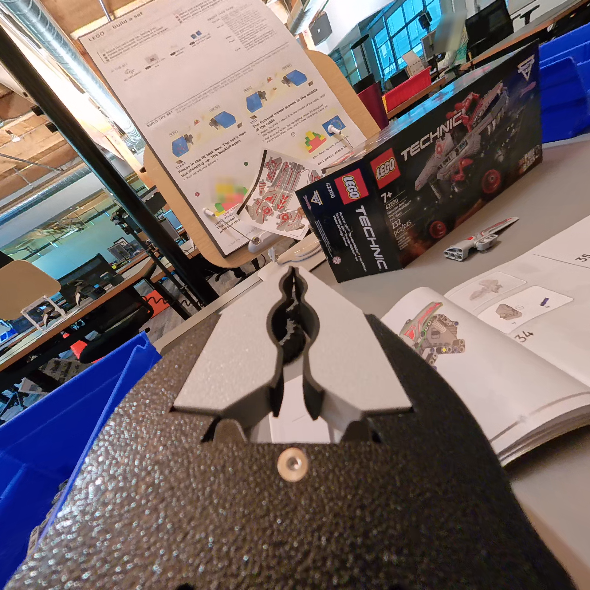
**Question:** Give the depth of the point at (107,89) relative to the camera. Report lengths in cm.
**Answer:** approximately 333.5 centimeters

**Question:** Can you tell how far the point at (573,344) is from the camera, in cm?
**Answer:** approximately 15.5 centimeters

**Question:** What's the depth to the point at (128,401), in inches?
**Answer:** approximately 2.6 inches

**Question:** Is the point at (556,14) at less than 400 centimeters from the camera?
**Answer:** yes

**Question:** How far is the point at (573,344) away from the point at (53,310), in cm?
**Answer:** approximately 231.0 centimeters

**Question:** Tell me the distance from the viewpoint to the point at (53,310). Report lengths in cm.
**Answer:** approximately 163.8 centimeters

